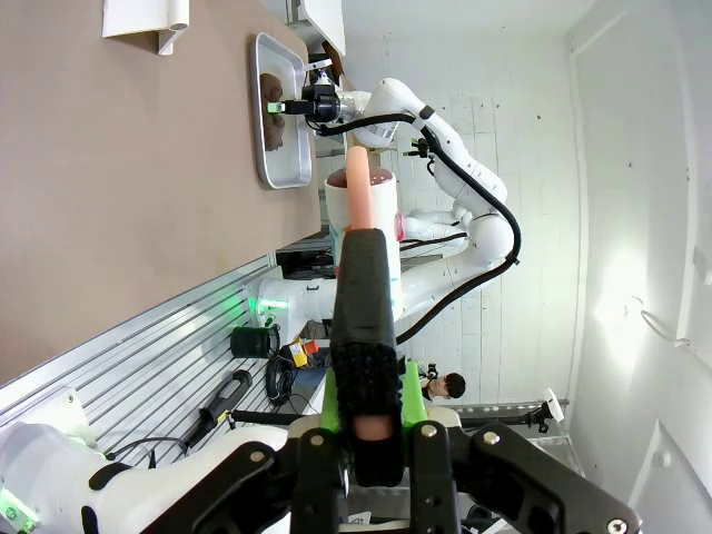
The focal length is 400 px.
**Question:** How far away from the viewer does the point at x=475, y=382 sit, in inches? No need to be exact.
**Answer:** about 170 inches

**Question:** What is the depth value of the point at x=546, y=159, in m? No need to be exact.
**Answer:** about 3.50 meters

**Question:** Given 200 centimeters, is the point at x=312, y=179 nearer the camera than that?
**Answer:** yes

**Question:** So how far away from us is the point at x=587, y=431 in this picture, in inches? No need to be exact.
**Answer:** about 137 inches

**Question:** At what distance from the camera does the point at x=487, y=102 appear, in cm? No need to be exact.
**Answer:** about 346 centimeters

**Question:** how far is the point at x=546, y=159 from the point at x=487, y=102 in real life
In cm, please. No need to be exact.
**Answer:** about 79 centimeters

